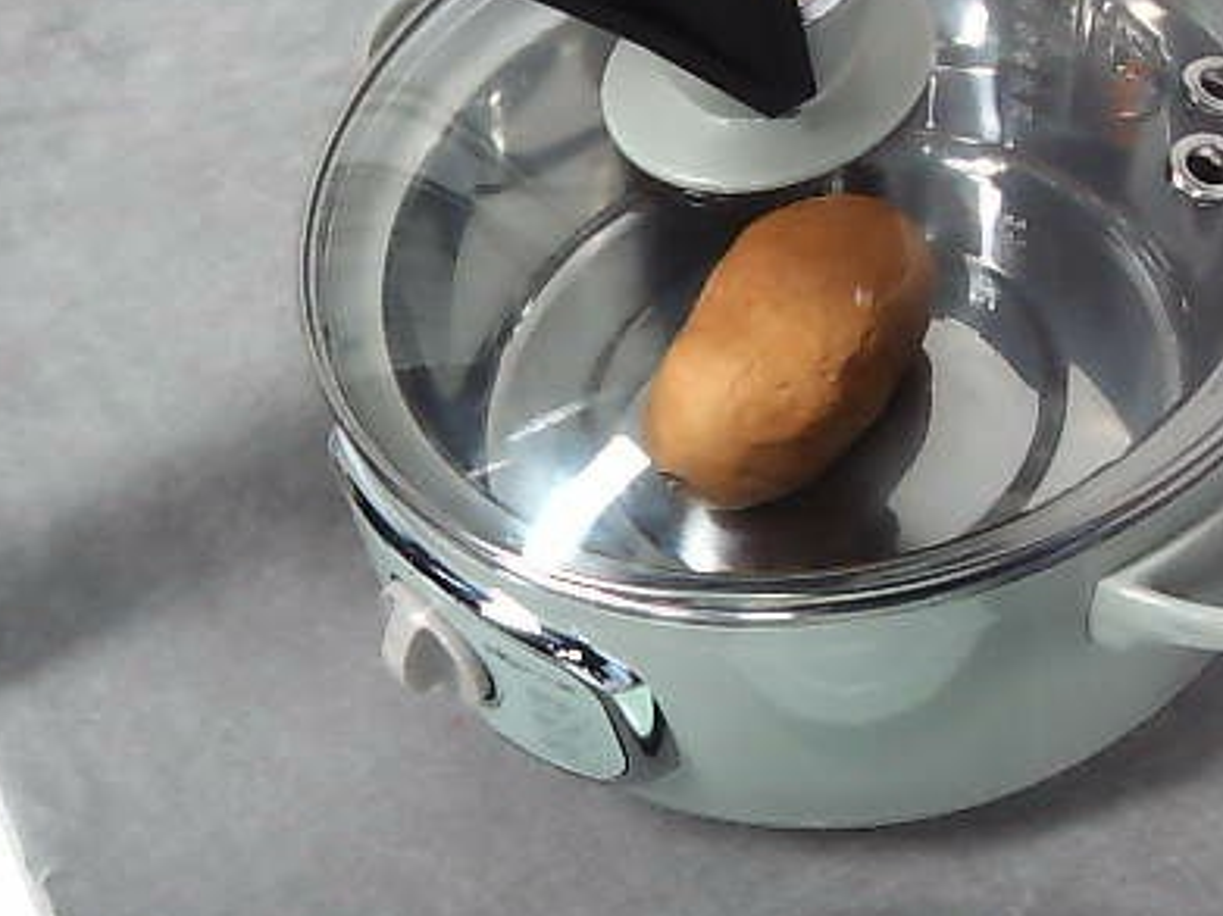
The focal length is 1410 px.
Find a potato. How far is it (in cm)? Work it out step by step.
Pixel: (792, 351)
Edges: (701, 495), (883, 204)
Size in the image = sqrt((883 - 701)^2 + (495 - 204)^2) = 343 px
Physical size ≈ 8.8 cm
Distance = focal length * physical size / size in the image = 1410 * 8.8 / 343 = 36.2 cm
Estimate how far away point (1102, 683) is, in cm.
31.9
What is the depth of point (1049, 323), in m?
0.40
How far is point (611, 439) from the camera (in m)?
0.43
